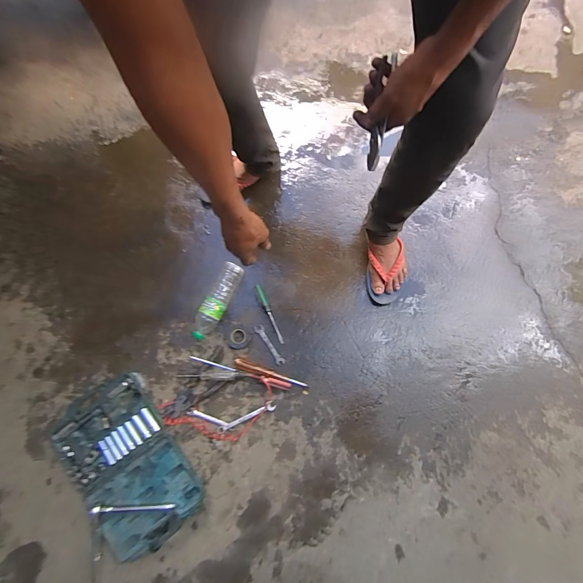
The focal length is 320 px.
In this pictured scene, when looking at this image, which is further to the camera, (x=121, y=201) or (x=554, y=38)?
(x=554, y=38)

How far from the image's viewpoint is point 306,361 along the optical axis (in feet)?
2.790

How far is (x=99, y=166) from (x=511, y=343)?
1.306 metres

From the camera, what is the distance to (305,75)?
106.1cm

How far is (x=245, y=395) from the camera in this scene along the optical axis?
0.838 metres

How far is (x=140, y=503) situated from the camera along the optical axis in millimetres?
745

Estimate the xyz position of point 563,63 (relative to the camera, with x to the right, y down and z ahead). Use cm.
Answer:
(89.7, -74.9, 106.0)

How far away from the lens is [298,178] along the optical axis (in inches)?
38.59

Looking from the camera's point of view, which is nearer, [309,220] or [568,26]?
[309,220]

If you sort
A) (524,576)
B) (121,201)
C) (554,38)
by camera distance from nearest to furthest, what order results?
(524,576) → (121,201) → (554,38)

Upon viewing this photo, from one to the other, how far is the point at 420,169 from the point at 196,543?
0.942 meters

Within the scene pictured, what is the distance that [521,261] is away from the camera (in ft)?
2.998

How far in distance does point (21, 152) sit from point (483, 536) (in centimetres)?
165.0

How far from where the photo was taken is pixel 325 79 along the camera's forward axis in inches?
41.71

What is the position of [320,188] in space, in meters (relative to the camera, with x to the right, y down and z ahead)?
(0.086, -0.310, 0.968)

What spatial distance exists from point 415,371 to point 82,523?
892mm

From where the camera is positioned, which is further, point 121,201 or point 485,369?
point 121,201

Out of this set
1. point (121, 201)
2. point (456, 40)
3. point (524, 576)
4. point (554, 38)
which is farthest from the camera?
point (554, 38)

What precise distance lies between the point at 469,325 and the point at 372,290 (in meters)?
0.276

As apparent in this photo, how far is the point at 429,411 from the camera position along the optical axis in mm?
825

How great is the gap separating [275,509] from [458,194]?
0.983 meters

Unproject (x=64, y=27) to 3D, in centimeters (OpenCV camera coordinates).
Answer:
(-80.2, -93.5, 113.9)

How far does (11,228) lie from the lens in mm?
965
